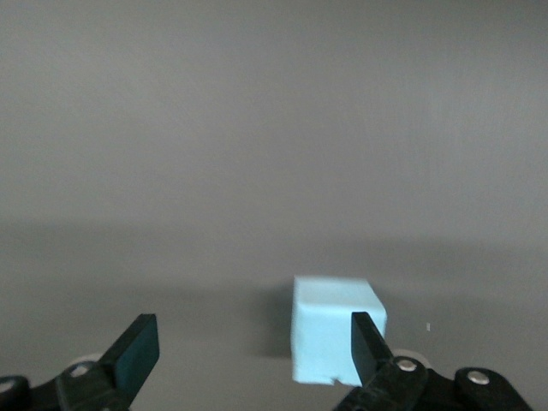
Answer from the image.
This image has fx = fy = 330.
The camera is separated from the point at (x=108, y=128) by 10 inches.
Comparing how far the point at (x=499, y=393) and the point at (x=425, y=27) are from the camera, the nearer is the point at (x=499, y=393).
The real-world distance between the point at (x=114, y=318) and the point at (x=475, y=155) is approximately 13 inches.
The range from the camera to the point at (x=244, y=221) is 11 inches.
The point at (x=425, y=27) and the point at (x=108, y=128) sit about 10 inches from each other.
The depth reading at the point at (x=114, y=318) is 11 inches.
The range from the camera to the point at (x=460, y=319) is 11 inches.
